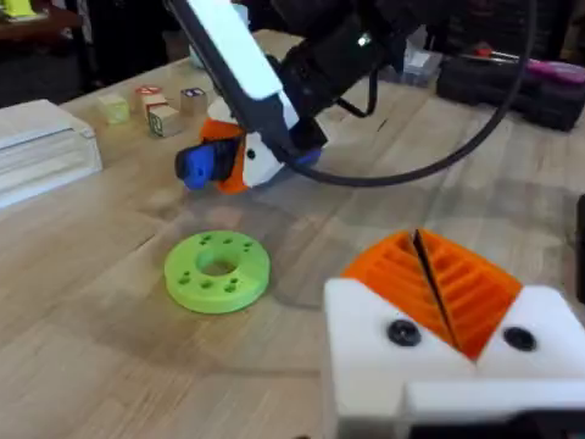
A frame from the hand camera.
- How much distance separates the camera from the green disc seen at column 217, row 270? (Unit: mm) Leave out the unit.
= 397
- i need the depth for the spot at column 95, row 331
(Unit: mm) Leave out the unit.
= 342
- Depth ordering question: the spot at column 137, row 371 in front of the spot at column 209, row 237 relative to the camera? Answer yes or no.
= yes
- How far is the spot at column 76, row 327 from me, looking through this camera? (Unit: mm) Leave out the unit.
= 345
- From the viewpoint of this shot, is the spot at column 149, row 367 under 200 millimetres away? Answer yes or no.
= no
- Is the spot at column 232, row 181 in excess of 600 millimetres from the lens? Answer yes or no.
= no
- What depth would a depth sensor at the camera report for the spot at column 391, row 160? (Unit: mm) Leave out the unit.
= 587
- How far is the spot at column 209, row 237 away from the spot at column 76, row 327? (Unit: mm) Leave out the unit.
= 129
